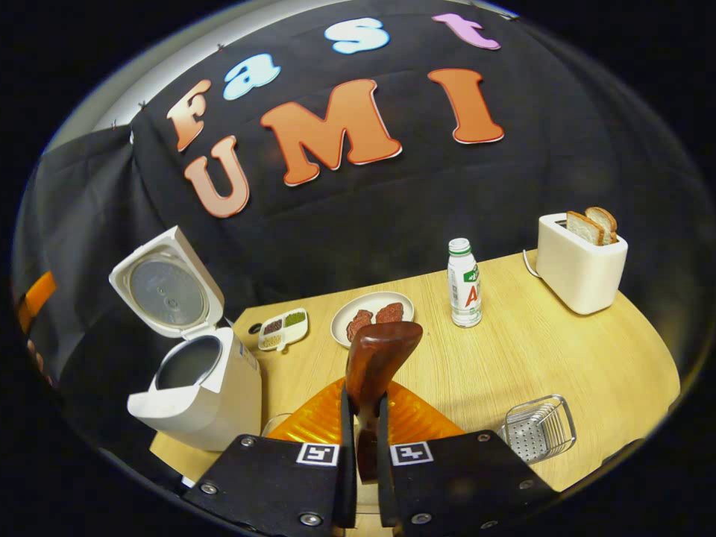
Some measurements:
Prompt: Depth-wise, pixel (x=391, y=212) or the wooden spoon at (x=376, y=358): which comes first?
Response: the wooden spoon at (x=376, y=358)

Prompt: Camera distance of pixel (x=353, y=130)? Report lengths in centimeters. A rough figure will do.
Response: ~56 centimeters

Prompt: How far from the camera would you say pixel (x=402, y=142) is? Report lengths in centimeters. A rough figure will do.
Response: ~57 centimeters

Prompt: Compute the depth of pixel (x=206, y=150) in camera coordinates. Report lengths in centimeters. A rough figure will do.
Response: ~60 centimeters

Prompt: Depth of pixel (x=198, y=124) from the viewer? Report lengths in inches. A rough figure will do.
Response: ~21 inches

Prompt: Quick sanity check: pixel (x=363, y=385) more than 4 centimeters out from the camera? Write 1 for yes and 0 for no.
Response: 1

